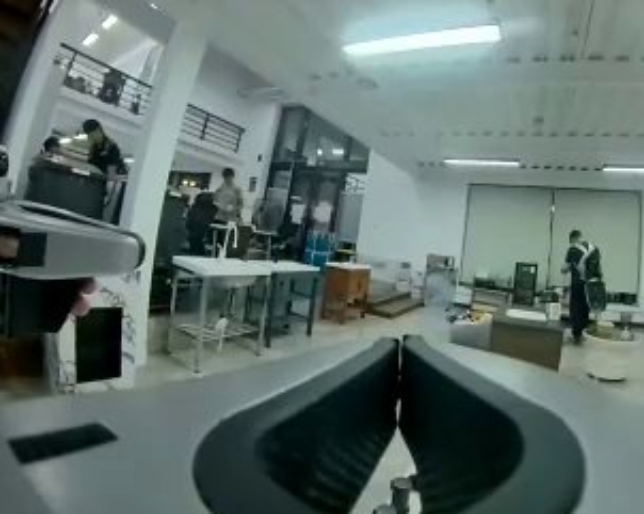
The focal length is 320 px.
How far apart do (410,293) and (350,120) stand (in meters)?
3.258

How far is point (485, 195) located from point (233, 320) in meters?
4.390

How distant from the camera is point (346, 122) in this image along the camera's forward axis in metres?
4.272

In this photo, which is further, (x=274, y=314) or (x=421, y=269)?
(x=421, y=269)

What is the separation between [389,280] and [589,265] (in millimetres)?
3432

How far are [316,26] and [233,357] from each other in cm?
292.8

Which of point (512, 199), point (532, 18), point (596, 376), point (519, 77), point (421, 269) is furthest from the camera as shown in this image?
point (421, 269)

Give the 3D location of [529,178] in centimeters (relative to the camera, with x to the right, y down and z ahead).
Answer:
(347.1, -122.9, 450.9)

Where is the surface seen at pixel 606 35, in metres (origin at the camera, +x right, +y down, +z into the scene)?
(2.009, -1.548, 1.335)

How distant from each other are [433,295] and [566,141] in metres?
3.438

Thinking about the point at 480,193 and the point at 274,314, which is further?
the point at 480,193

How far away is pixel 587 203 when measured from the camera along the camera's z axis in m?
3.995

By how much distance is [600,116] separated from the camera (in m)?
2.448

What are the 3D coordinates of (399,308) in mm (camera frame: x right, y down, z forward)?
(1239, 866, 5225)

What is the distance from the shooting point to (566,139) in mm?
3236

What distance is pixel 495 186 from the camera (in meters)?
4.866

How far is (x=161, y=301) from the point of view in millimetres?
2827

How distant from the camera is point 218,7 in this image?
220.2cm

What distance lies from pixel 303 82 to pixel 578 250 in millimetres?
4205

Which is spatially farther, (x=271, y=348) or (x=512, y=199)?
(x=512, y=199)

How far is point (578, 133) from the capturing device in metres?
2.988

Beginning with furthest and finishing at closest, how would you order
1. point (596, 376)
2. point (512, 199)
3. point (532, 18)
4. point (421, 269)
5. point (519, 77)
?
point (421, 269)
point (512, 199)
point (596, 376)
point (519, 77)
point (532, 18)

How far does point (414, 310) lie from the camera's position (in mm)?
5607
